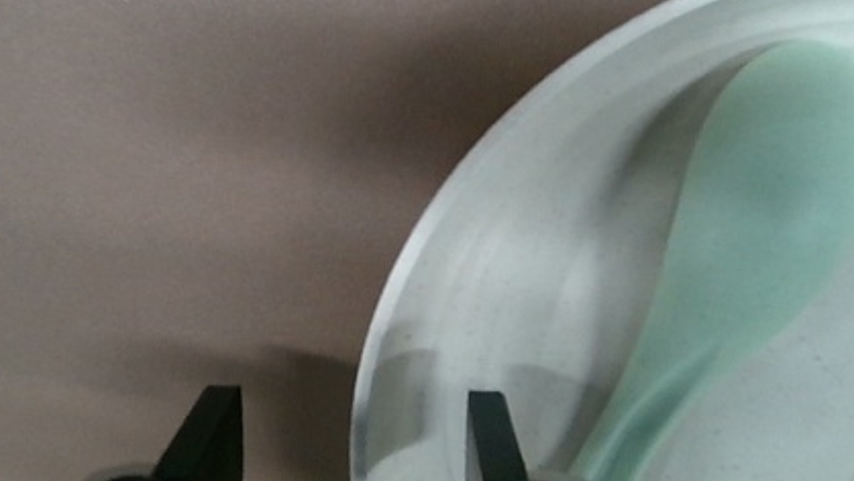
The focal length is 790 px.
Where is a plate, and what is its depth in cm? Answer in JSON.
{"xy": [520, 286], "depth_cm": 16.4}
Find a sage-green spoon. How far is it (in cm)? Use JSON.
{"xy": [783, 159], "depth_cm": 15.0}
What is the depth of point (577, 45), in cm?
16.5
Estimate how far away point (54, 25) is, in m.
0.17
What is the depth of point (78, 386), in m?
0.18
